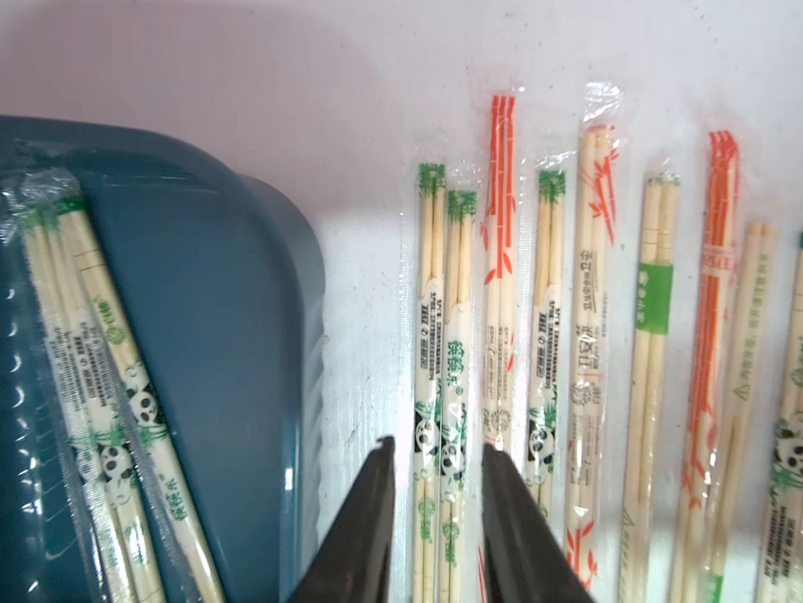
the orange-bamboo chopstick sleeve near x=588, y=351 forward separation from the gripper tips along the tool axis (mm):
72
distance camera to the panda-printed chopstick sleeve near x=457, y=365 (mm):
175
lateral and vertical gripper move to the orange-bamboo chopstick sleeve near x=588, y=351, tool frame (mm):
65 right, 27 down
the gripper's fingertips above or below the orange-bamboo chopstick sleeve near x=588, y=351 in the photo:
below
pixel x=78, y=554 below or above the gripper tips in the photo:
below
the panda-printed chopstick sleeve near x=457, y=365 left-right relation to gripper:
right
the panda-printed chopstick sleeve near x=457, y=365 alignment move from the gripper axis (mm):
11 right, 35 down
